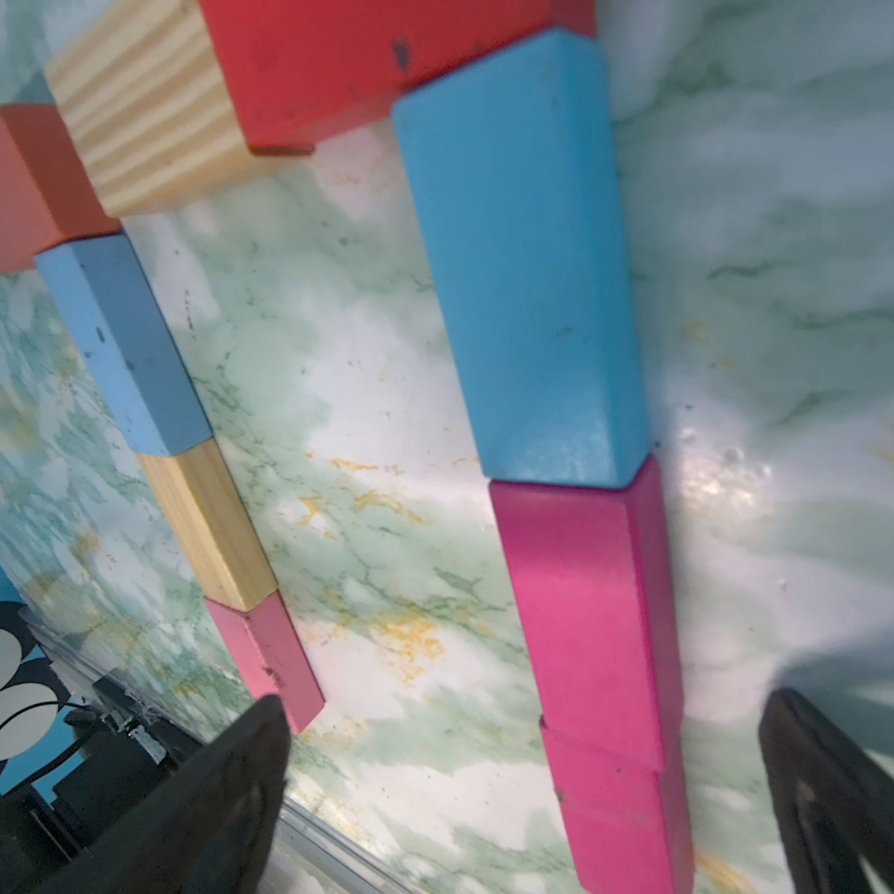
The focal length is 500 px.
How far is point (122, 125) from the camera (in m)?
0.098
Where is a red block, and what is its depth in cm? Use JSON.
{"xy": [19, 184], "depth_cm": 12.8}
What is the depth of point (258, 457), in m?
0.151
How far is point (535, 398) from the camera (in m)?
0.076
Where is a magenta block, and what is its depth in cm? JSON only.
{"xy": [585, 541], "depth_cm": 8.3}
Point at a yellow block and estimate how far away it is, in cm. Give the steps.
Location: (194, 486)
Edges: (179, 454), (246, 610)
Size in pixels = sqrt((246 - 179)**2 + (610 - 454)**2) = 170 px
Physical size ~ 5.4 cm
Distance = focal length * physical size / size in pixels = 500 * 5.4 / 170 = 15.9 cm
